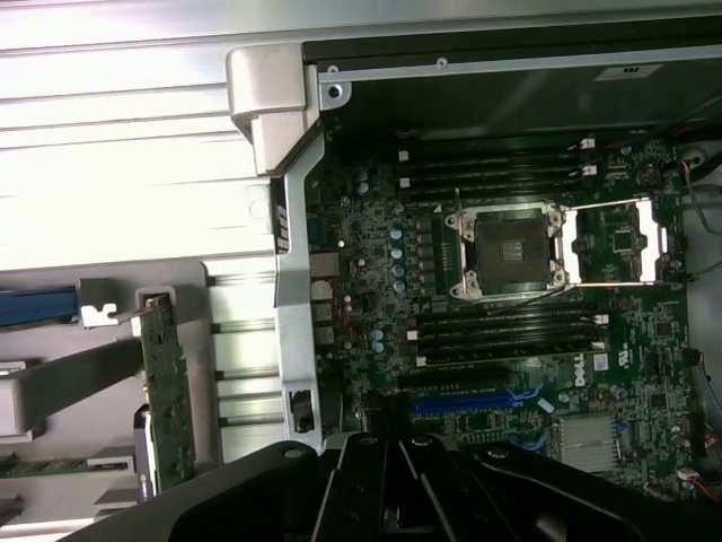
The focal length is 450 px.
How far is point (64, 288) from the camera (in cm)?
31.5
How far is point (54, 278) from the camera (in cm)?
36.1
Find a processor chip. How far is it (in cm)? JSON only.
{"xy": [512, 247], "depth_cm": 35.0}
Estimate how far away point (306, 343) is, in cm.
20.2
